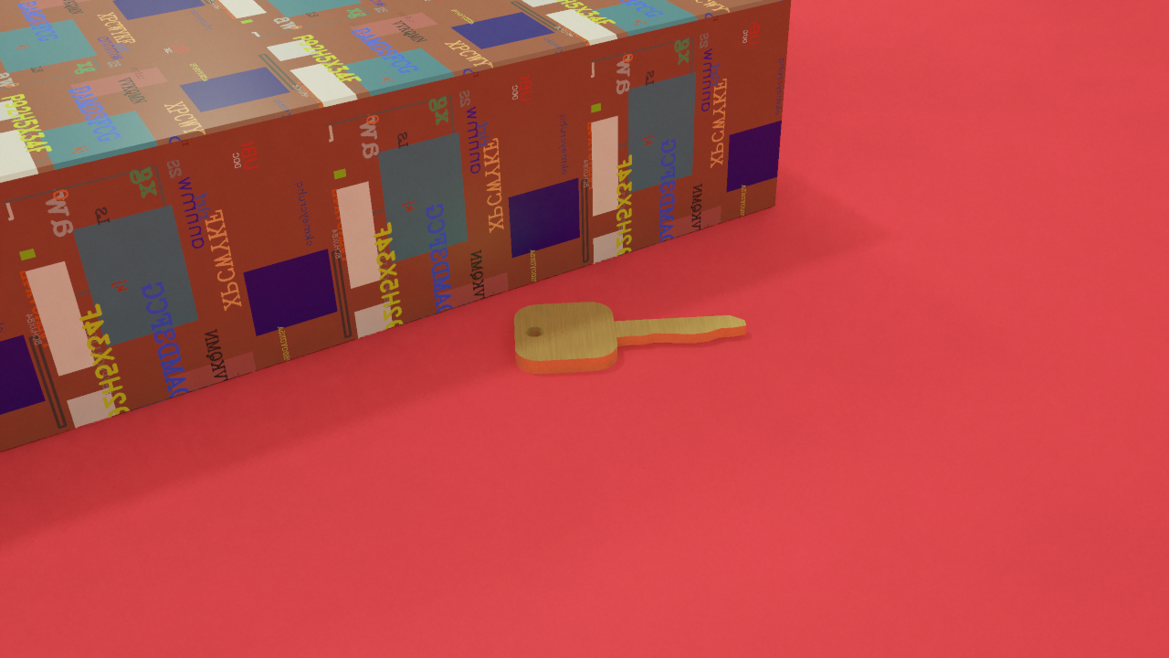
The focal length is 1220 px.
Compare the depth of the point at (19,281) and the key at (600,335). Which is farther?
The key at (600,335)

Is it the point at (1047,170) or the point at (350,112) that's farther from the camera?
The point at (1047,170)

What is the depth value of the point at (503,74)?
26.2 cm

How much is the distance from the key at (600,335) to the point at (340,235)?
6.0 cm

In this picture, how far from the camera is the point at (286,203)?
25.0 cm

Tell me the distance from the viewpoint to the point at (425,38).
27.2 cm

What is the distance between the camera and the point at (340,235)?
26.0 cm

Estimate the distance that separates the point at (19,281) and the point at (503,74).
10.5 cm

